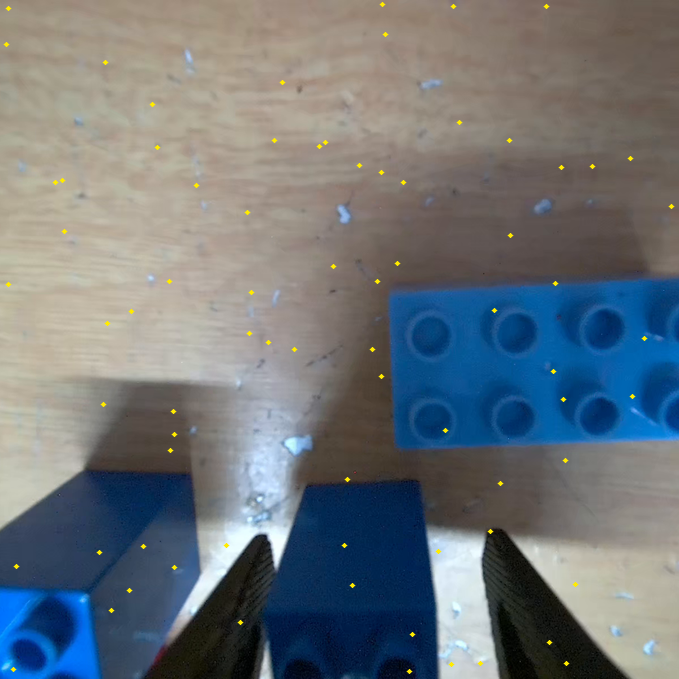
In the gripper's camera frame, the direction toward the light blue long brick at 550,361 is up.
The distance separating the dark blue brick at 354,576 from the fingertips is 25 mm.
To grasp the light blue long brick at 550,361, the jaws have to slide right.
